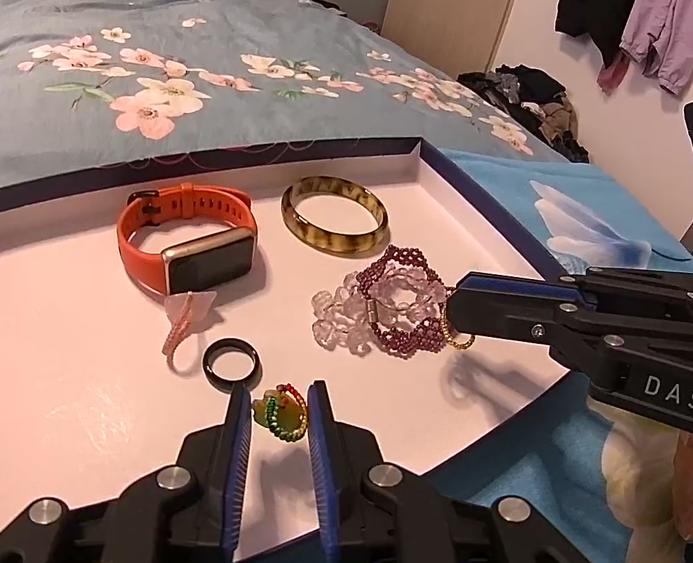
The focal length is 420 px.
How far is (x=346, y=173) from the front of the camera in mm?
267

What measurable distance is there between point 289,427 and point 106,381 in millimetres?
75

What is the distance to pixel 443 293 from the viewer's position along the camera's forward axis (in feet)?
0.683

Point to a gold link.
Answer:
[461,345]

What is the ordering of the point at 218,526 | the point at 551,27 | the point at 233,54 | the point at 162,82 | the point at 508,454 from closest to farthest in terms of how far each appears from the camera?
the point at 218,526 → the point at 508,454 → the point at 162,82 → the point at 233,54 → the point at 551,27

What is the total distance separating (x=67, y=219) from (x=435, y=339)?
19.1 cm

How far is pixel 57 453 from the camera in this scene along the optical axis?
112mm

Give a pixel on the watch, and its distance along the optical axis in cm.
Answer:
(189, 247), 16.1 cm

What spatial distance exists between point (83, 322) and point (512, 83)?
67.74 inches

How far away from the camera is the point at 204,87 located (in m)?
0.484

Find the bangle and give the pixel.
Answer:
(334, 216)

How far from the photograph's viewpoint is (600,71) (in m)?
1.305

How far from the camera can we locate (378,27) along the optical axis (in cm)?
235.7

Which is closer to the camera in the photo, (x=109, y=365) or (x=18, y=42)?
(x=109, y=365)

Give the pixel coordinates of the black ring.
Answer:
[232, 366]

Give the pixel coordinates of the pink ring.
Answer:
[189,316]

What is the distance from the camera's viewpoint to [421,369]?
184mm

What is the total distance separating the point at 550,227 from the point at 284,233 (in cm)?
22.1

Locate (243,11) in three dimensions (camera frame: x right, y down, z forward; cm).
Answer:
(-25.2, -74.6, 97.3)

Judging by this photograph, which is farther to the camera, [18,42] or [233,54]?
[233,54]

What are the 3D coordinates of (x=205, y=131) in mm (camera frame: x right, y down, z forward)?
(-142, -157, 404)

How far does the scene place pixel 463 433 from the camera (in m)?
0.166

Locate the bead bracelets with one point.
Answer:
[392, 306]
